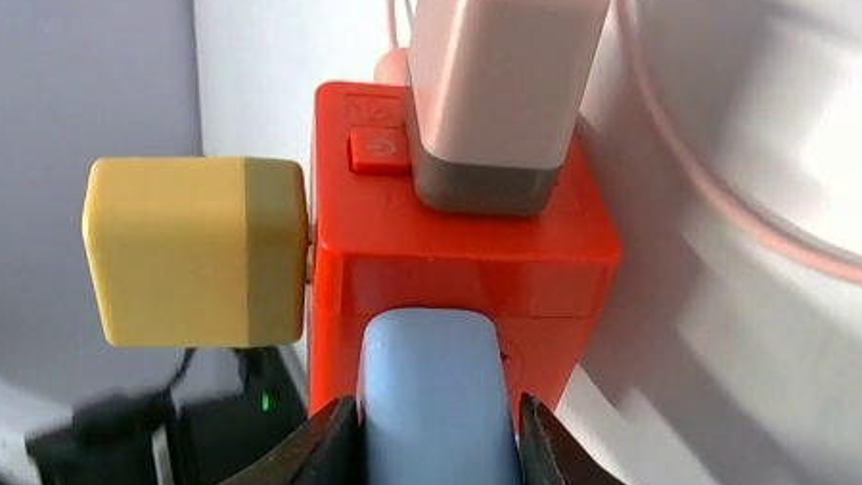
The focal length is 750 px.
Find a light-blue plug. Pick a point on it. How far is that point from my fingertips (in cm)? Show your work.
Where the fingertips would meet: pixel (438, 413), depth ≈ 14.9 cm
Light-blue plug: pixel (443, 478), depth ≈ 12.1 cm
Forward = object depth - fingertip depth = 12.1 - 14.9 = -2.8 cm
Right of the fingertips ≈ 0.2 cm
Down from the fingertips ≈ 0.7 cm
Total distance = sqrt(forward^2 + right^2 + down^2) = sqrt((-2.8)^2 + 0.2^2 + 0.7^2) = 2.9 cm
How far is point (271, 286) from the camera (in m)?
0.151
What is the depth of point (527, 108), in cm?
11.9
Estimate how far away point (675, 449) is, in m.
0.168
